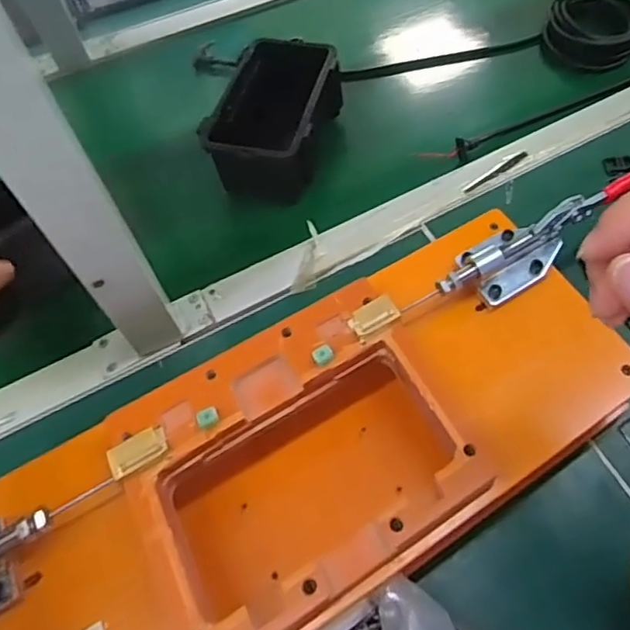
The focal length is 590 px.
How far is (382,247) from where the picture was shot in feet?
1.855

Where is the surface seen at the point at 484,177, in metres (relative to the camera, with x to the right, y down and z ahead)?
(0.178, -0.144, 0.587)

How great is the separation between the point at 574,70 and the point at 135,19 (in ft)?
1.986

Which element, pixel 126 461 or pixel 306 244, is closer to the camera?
pixel 126 461

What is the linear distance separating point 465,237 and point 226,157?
0.242 m

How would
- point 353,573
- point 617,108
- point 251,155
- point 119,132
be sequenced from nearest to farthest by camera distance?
point 353,573 < point 251,155 < point 617,108 < point 119,132

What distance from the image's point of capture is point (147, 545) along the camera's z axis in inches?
14.88

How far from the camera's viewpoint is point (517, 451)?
436 mm

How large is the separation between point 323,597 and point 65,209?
0.270 meters

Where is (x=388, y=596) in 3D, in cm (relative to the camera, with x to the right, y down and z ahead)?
(4.7, 16.4, 39.0)

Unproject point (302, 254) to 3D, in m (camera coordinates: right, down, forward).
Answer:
(-0.010, -0.061, 0.571)

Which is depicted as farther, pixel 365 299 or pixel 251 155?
pixel 251 155

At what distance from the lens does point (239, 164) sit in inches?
22.47

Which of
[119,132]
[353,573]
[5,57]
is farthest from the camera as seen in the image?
[119,132]

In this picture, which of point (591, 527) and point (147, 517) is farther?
point (591, 527)

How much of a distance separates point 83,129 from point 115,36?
132 millimetres

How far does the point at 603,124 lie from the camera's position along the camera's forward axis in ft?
2.008

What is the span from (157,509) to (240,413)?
0.227ft

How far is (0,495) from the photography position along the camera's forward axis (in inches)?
17.69

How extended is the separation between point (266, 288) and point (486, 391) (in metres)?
0.223

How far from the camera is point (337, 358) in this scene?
409 mm

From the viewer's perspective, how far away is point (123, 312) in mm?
476

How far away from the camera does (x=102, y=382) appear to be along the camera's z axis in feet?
1.782
